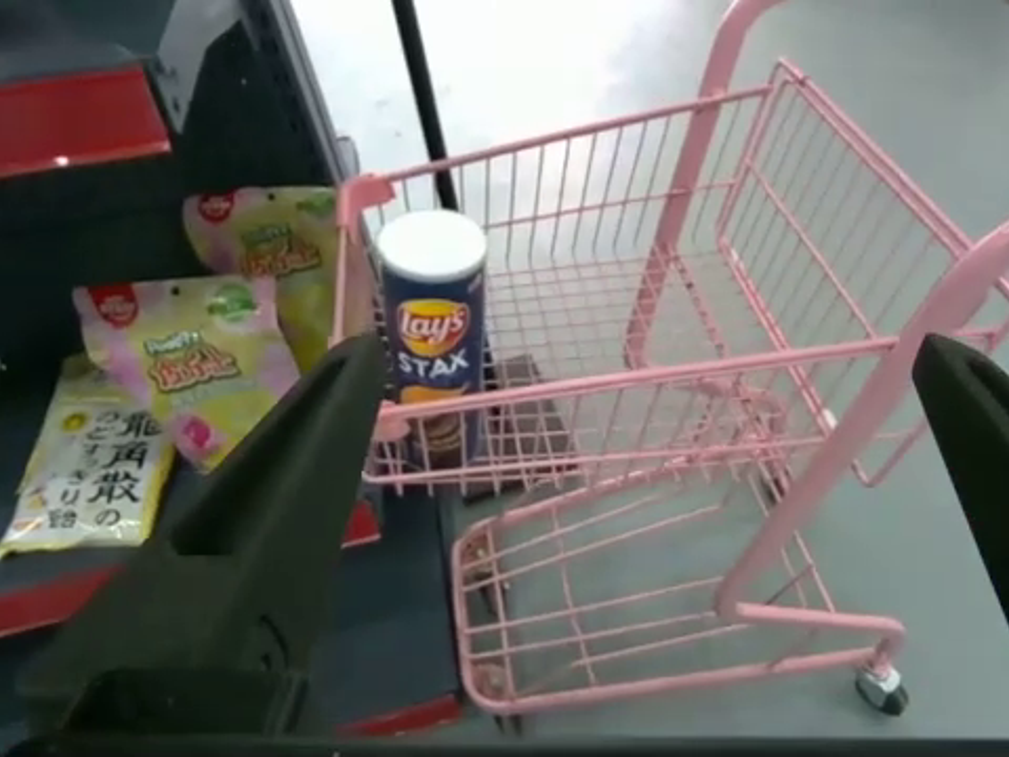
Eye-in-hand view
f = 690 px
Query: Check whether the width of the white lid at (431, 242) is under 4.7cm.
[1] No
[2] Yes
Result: [1]
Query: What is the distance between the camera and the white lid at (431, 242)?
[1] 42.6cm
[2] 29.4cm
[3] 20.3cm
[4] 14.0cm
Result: [1]
